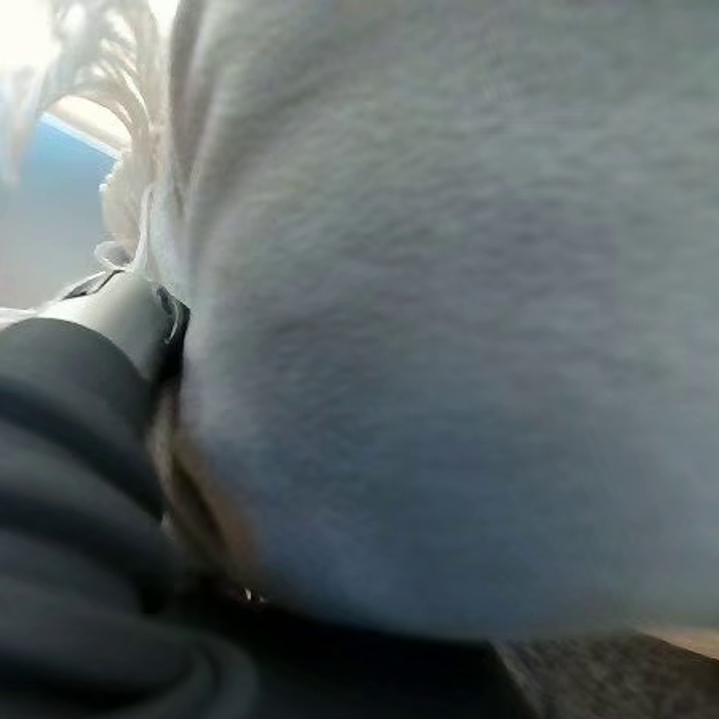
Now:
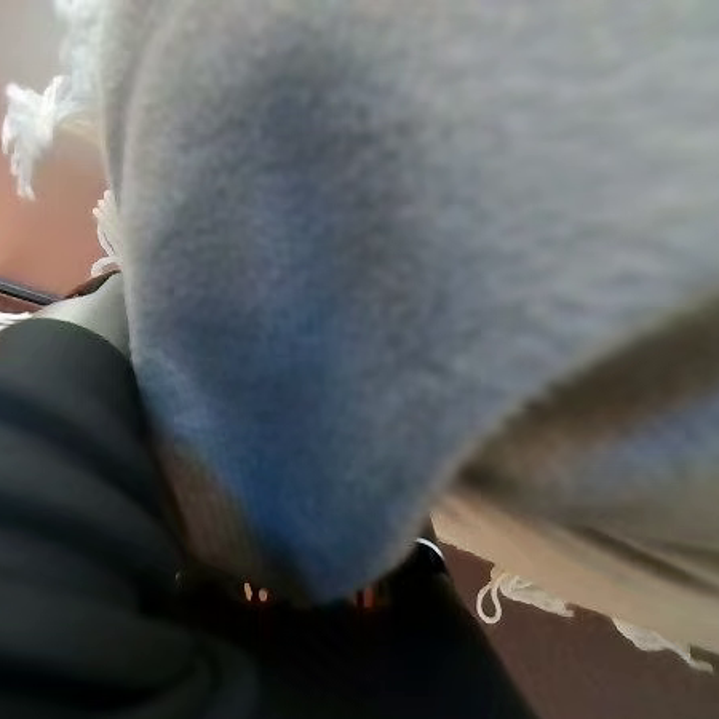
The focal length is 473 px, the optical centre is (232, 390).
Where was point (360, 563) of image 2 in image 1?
moved
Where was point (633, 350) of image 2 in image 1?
moved
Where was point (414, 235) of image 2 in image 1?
moved
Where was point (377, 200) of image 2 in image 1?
moved
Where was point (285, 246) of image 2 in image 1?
moved
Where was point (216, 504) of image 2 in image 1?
moved
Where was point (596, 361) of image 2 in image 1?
moved
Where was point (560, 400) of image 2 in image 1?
moved
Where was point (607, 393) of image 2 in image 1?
moved
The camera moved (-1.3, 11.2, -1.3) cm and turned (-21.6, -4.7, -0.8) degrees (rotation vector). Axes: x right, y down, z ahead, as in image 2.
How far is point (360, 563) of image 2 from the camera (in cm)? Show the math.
In image 1: it moved, so can't triangulate
Estimated depth ≈ 6.6 cm
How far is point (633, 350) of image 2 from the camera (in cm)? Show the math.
In image 1: it moved, so can't triangulate
Estimated depth ≈ 4.5 cm
